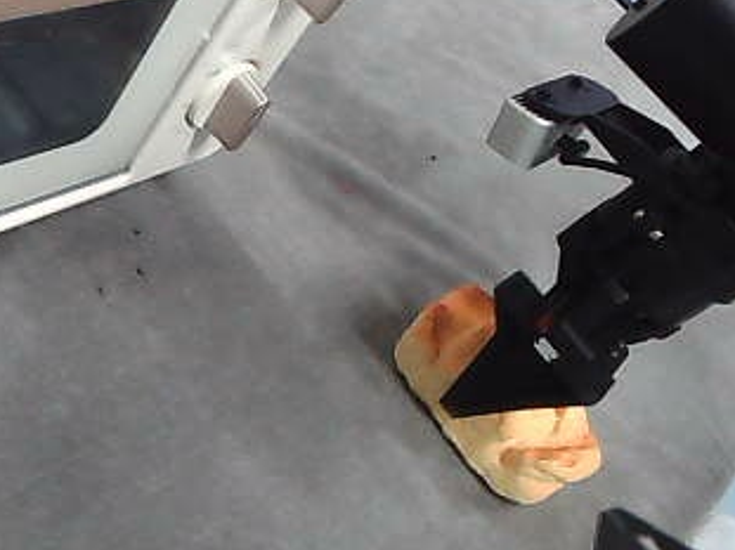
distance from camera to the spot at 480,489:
51.4 centimetres.
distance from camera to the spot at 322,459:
46.8 centimetres.
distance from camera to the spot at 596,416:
59.9 centimetres.
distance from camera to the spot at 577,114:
42.0 centimetres.
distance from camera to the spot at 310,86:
63.5 centimetres.
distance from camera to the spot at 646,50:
38.6 centimetres.
